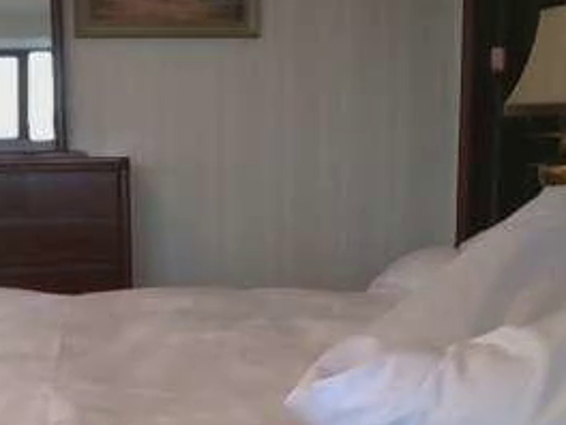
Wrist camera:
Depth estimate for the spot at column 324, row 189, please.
153.3 inches
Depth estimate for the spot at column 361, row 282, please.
156.2 inches
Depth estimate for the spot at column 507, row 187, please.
153.1 inches
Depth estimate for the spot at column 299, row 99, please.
151.0 inches
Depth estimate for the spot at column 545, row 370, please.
19.7 inches
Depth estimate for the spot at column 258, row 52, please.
148.6 inches
